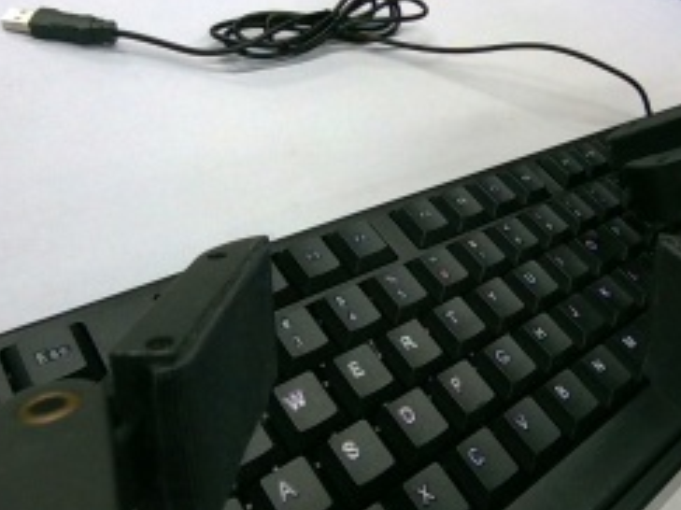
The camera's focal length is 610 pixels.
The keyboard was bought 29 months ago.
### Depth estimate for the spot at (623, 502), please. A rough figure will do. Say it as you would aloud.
one hundred sixty-three millimetres

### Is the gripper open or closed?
The gripper is open, with its fingers wide apart.

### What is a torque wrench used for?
It is used to tighten a bolt or nut to a set torque.

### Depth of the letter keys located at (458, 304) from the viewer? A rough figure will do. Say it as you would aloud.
one hundred ninety-three millimetres

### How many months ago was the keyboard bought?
The keyboard was bought 29 months ago.

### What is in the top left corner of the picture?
A USB plug.

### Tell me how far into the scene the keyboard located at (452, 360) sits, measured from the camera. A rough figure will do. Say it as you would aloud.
one hundred eighty-four millimetres

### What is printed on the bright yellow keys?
The keys are black, not yellow.

